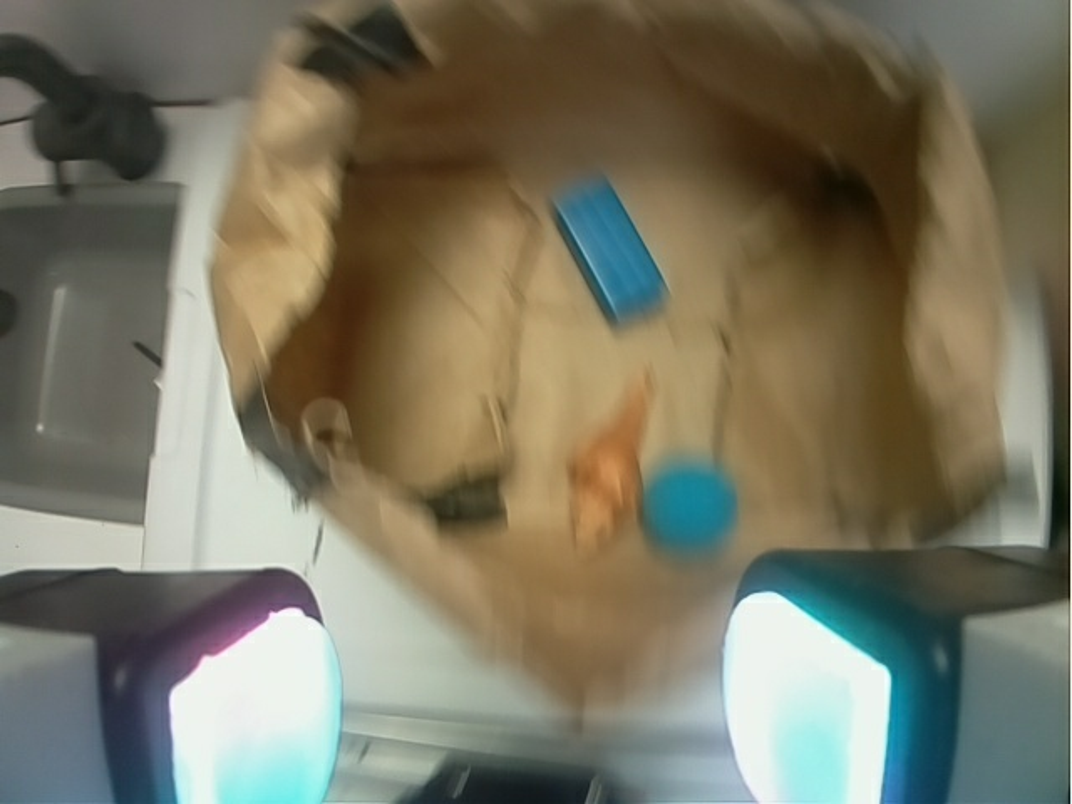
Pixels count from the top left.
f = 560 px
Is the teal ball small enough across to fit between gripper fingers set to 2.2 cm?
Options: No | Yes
No
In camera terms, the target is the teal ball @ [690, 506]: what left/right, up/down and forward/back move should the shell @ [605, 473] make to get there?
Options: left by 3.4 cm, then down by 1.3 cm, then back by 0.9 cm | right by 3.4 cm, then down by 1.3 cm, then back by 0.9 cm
right by 3.4 cm, then down by 1.3 cm, then back by 0.9 cm
